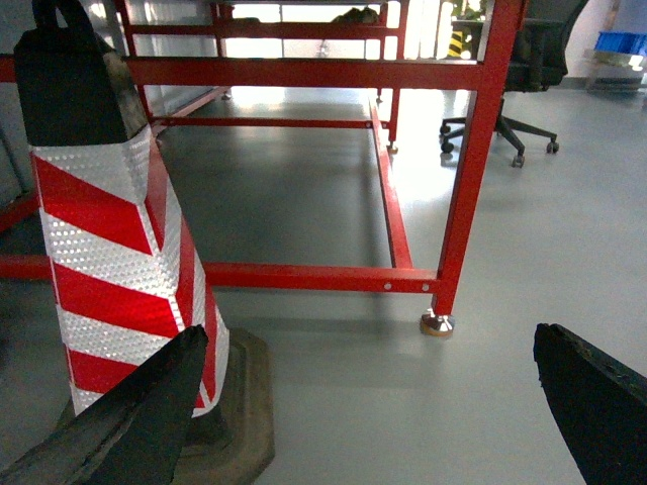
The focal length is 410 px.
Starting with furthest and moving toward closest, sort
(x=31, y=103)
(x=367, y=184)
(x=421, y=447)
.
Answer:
(x=367, y=184)
(x=421, y=447)
(x=31, y=103)

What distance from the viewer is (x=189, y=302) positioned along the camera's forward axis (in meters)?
0.592

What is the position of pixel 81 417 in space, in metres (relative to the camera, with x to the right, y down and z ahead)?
(-0.042, 0.028, 0.068)

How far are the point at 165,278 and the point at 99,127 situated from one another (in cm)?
19.6

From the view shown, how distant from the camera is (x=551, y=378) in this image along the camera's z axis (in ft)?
0.308

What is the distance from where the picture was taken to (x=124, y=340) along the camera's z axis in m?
0.550

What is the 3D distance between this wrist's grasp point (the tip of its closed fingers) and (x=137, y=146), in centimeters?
48.2

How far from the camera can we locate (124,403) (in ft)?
0.231

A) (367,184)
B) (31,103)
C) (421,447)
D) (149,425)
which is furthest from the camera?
(367,184)

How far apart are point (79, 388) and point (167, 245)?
245 mm

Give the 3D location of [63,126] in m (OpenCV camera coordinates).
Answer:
(-0.288, -0.135, 0.437)

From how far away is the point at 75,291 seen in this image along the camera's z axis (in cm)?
51.3

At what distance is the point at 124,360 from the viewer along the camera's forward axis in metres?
0.563

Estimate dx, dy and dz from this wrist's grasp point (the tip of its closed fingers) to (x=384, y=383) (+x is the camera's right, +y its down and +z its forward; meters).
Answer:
(0.099, 0.243, 0.713)

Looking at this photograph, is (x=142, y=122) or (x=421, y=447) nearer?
(x=142, y=122)

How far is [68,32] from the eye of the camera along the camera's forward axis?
16.60 inches

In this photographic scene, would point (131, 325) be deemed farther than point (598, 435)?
Yes

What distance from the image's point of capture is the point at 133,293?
526 millimetres

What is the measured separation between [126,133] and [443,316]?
0.737 meters

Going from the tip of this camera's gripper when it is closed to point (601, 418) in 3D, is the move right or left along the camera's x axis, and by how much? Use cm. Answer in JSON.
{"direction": "right", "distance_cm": 4.4}

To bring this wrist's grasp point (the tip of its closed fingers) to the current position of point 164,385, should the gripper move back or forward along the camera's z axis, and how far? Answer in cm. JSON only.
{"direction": "back", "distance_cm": 2.4}

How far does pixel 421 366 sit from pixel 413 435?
16.6cm

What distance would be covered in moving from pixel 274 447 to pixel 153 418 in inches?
26.58

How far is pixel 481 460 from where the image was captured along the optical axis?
0.681m

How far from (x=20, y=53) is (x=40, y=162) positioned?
0.357 ft

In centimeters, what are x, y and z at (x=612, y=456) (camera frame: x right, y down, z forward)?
(5.4, 3.9, 7.8)

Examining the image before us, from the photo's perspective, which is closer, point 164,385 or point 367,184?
point 164,385
